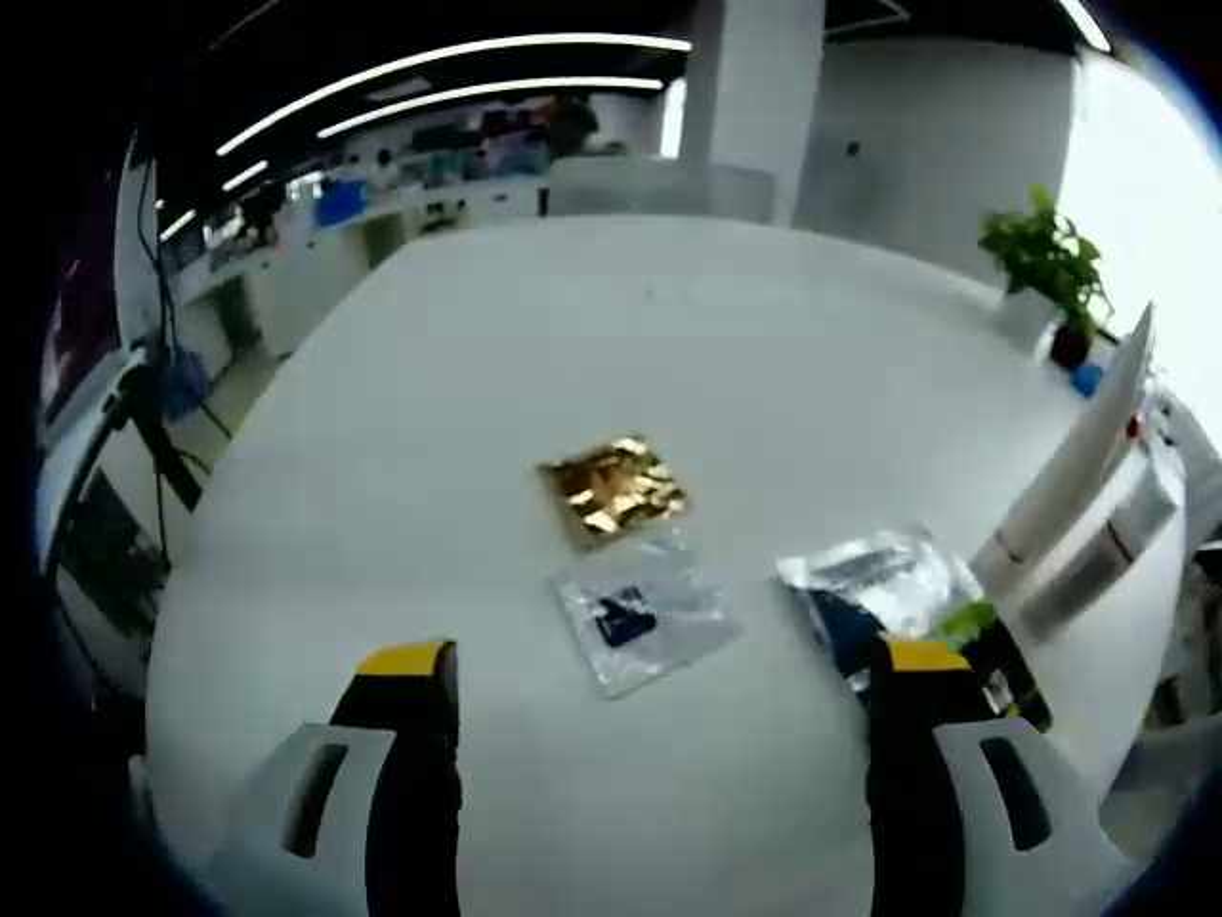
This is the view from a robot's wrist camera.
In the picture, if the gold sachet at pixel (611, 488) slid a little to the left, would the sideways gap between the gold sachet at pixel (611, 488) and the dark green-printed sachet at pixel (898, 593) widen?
yes

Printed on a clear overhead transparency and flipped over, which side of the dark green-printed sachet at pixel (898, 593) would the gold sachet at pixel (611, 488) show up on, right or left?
right

